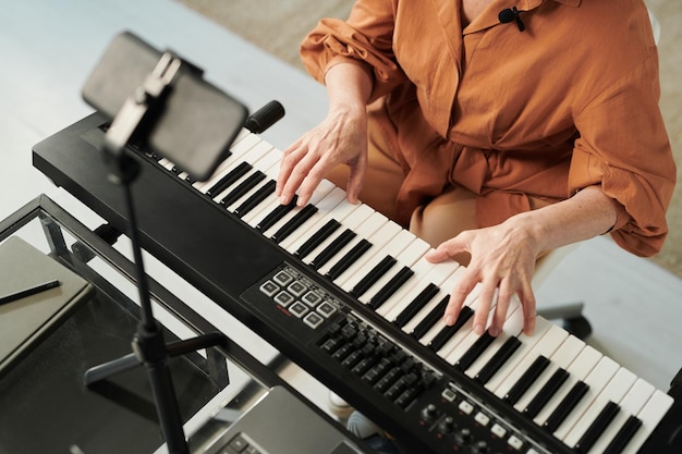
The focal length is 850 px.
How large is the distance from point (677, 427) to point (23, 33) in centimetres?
269

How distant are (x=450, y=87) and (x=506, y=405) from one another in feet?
2.11

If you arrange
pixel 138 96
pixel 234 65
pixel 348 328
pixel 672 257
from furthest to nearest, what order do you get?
pixel 234 65
pixel 672 257
pixel 348 328
pixel 138 96

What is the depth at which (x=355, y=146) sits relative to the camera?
65.0 inches

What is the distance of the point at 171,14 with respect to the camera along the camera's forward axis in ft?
10.7

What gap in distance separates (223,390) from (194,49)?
1.96m

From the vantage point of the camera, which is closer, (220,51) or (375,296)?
(375,296)

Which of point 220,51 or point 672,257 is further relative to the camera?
point 220,51

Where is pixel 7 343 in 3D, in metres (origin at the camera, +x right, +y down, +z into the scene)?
(-0.58, 0.20, 1.48)

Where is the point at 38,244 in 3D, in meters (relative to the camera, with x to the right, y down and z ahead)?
(-0.59, 0.03, 1.66)

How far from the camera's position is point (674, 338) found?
7.88ft

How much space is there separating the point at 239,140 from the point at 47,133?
138 cm

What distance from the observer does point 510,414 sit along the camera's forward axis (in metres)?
1.29

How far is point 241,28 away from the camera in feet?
10.7

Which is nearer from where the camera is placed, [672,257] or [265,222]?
[265,222]

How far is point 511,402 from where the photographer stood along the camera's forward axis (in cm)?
130

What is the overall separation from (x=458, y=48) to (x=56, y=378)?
3.10 ft

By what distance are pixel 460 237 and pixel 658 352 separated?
115cm

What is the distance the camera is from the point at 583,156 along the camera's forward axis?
1.56 m

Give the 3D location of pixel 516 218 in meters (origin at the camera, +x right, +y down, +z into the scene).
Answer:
(0.31, -0.02, 1.50)

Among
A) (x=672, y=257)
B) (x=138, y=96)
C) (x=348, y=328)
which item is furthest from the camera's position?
(x=672, y=257)

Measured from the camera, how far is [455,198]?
1.84m

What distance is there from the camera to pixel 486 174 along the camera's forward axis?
1778mm
